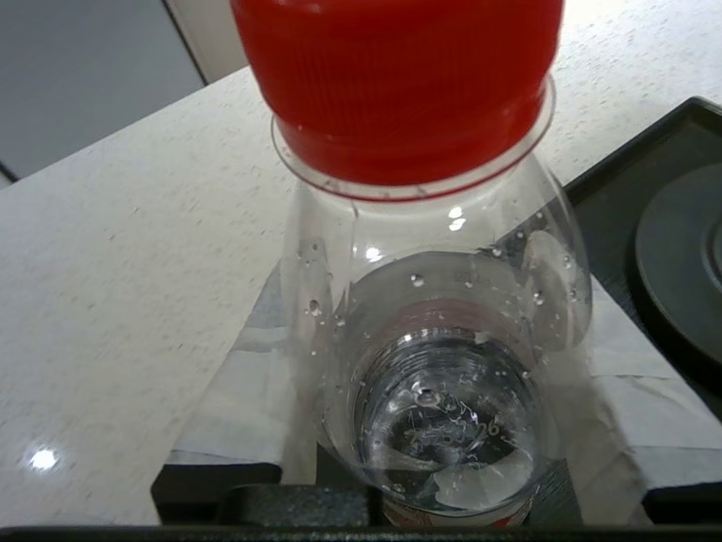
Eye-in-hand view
Pixel (78, 50): less than 2 meters from camera?
[A] Yes [B] No
Answer:
[A] Yes
Between pixel (74, 519) and pixel (12, 114), how much farther out is the latter?
[A] 1.89 meters [B] 1.17 meters
Answer:
[B] 1.17 meters
What is the depth separation between pixel (65, 438) and pixel (235, 59), the farther of the two?
[A] 1.41 meters [B] 2.53 meters [C] 4.53 meters [D] 0.78 meters
Answer:
[A] 1.41 meters
camera to pixel (664, 202) longer than camera to pixel (79, 90)?
[A] No [B] Yes
Answer:
[A] No
